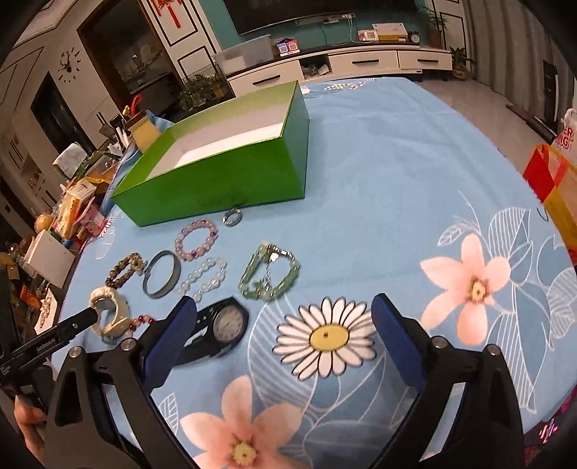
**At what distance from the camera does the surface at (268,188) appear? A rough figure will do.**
Approximately 221 mm

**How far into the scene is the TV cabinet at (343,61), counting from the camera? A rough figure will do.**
Approximately 1341 mm

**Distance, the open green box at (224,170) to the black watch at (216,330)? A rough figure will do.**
Approximately 146 mm

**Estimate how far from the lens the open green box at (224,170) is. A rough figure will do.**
Approximately 205 mm

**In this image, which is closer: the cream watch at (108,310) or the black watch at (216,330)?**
The black watch

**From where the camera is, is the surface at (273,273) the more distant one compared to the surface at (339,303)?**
Yep

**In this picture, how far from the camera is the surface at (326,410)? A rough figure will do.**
Approximately 108 mm

